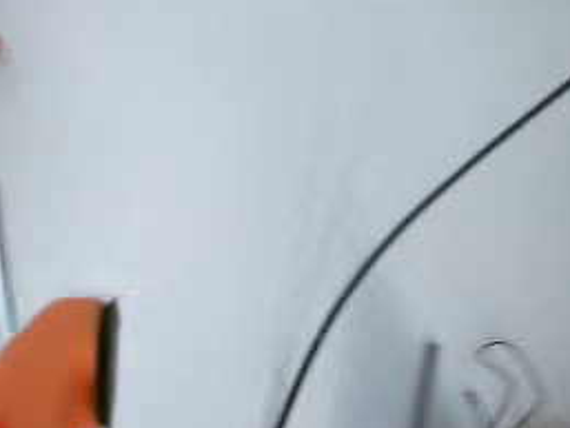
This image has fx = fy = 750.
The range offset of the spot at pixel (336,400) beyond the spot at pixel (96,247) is 23.4cm.
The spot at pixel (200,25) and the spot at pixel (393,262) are 32.7cm apart.
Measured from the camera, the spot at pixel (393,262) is 66.3cm away.
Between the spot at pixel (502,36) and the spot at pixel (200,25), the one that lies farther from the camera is the spot at pixel (502,36).
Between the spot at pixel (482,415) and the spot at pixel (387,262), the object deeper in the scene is the spot at pixel (482,415).
